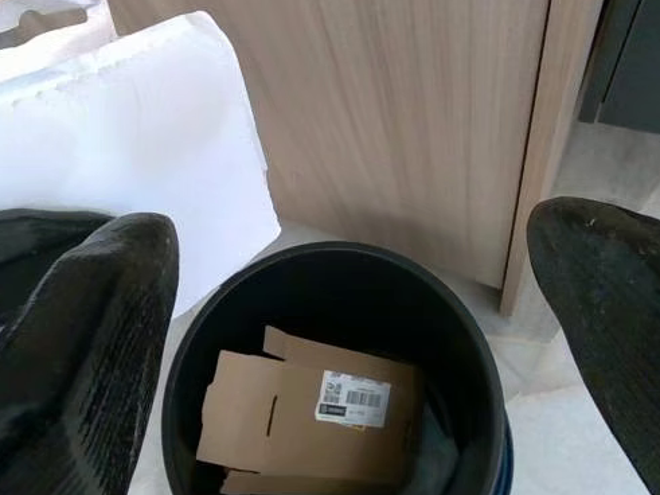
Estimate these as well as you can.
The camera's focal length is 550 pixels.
What's the distance to the spot at pixel [151, 69] from the camera position? No need to be exact. 5 inches
What distance is the spot at pixel [390, 109] from the camera at? No need to be exact. 16 inches
By what amount is the spot at pixel [385, 397] deeper than the spot at pixel [86, 339]? No need to be exact. 23 inches
What depth does the camera see the spot at pixel [557, 304] at? No need to be exact. 4 inches
